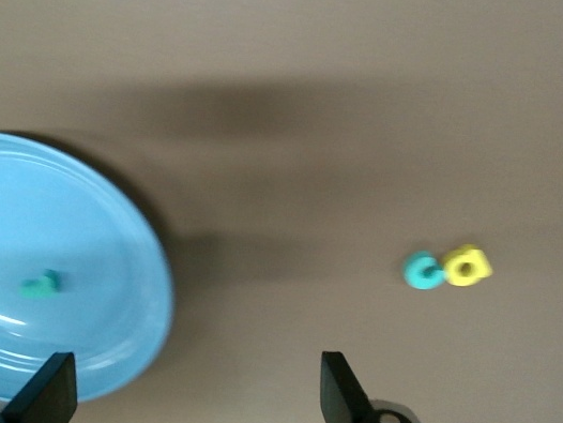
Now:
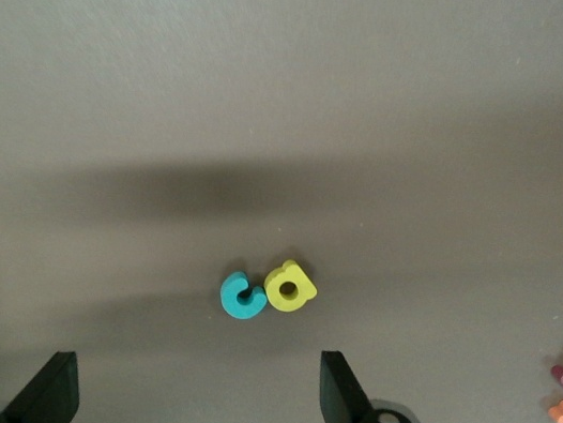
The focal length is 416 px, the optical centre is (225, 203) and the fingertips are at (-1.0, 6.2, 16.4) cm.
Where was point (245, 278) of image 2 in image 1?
[430, 257]
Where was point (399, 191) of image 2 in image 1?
out of view
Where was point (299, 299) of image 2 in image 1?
[475, 276]
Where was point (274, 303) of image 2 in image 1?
[452, 279]
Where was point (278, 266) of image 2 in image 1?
[458, 248]
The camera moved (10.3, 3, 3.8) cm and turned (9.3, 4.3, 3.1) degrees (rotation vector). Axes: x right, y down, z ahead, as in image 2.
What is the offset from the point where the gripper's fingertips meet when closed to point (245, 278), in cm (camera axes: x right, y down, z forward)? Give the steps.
Same point in image 1: (430, 257)
Lens distortion: small
Corrected for the turn = (430, 257) rotated by (-9.3, -4.3, -3.1) degrees = (403, 314)
Disparity in x = 403 - 245 = 158 px
Pixels from centre = 403 - 225 = 178 px
Depth = (focal length * move right - pixels from centre * move ahead) / disparity = (416 * 10.3 - 178 * 3.8) / 158 = (4284.8 - 676.4) / 158 = 3608.4 / 158 = 22.8 cm
Right of the camera = (x - centre x) * depth / focal length = (245 - 225) * 22.8 / 416 = 1.1 cm
Down from the camera = (y - centre y) * depth / focal length = (278 - 203) * 22.8 / 416 = 4.1 cm
Offset = (right, down, depth) - fingertips = (1.1, 4.1, 22.8) - (-1.0, 6.2, 16.4) = (2.1, -2.1, 6.4) cm
Between the fingers? no
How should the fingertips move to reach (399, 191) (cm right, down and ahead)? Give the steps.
Same point in image 1: out of view, so can't triangulate
Depth by eye ~ 22.5 cm
Right of the camera = (x - centre x) * depth / focal length = (399 - 225) * 22.5 / 416 = 9.4 cm
Down from the camera = (y - centre y) * depth / focal length = (191 - 203) * 22.5 / 416 = -0.6 cm
Offset = (right, down, depth) - fingertips = (9.4, -0.6, 22.5) - (-1.0, 6.2, 16.4) = (10.4, -6.8, 6.1) cm
Between the fingers? no
